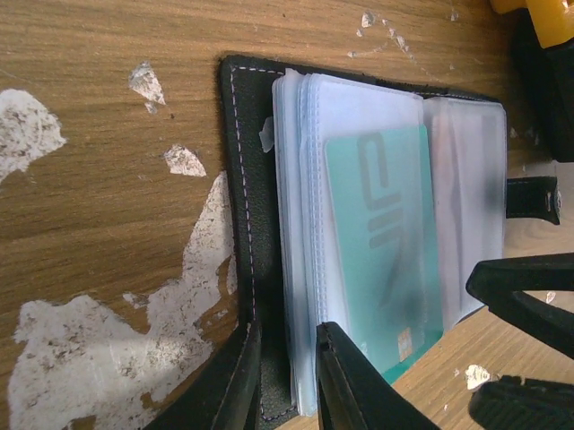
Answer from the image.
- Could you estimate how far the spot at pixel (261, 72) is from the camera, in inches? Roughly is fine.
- 4 in
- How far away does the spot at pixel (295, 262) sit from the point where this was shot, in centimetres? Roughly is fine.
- 9 cm
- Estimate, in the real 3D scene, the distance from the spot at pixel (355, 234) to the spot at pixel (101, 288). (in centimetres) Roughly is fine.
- 7 cm
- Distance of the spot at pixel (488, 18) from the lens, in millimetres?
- 173 mm
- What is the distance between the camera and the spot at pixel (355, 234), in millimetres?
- 102 mm
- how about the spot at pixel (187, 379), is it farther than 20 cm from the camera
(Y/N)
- N
